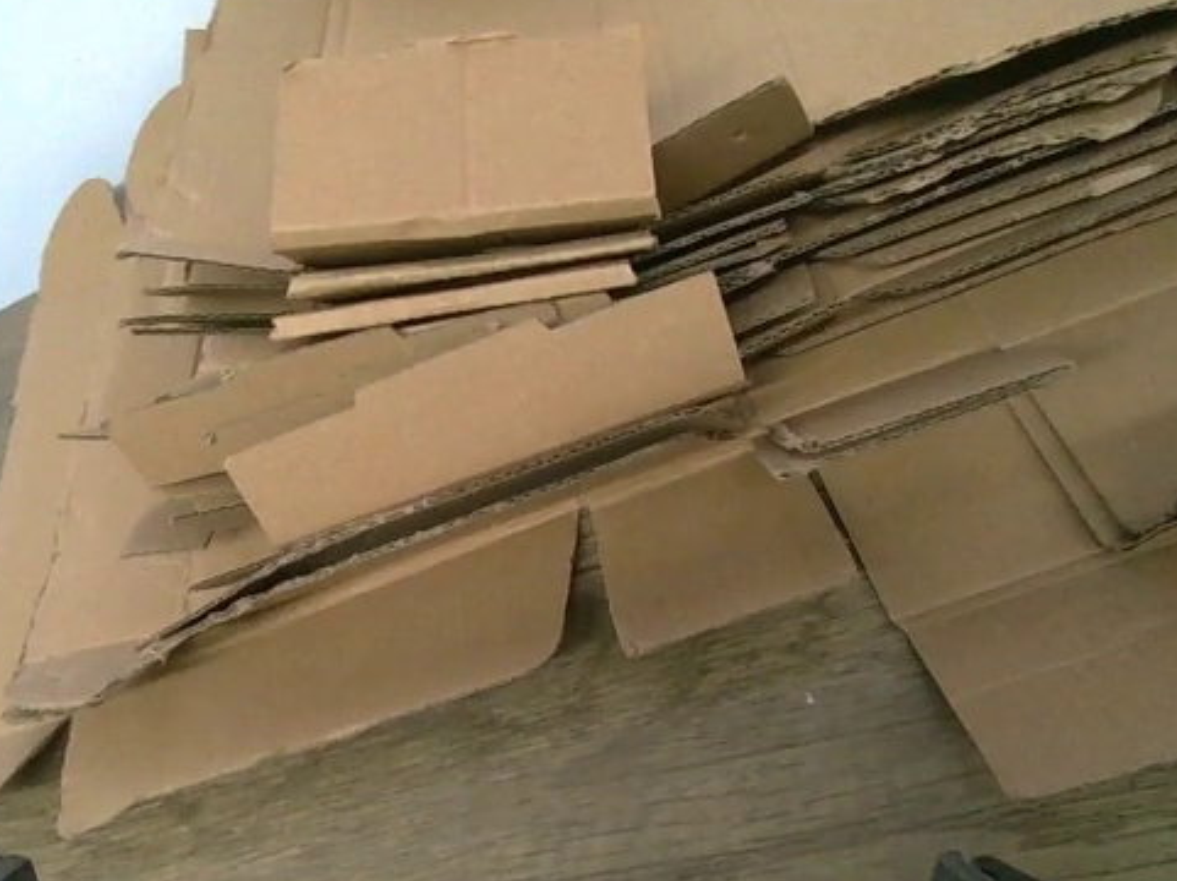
From this vantage point, how far off is the box @ (441, 148) in inches?
Answer:
approximately 8.7 inches
how long is the thing, the box @ (441, 148)
Report lengths in inches.
Answer:
approximately 3.4 inches
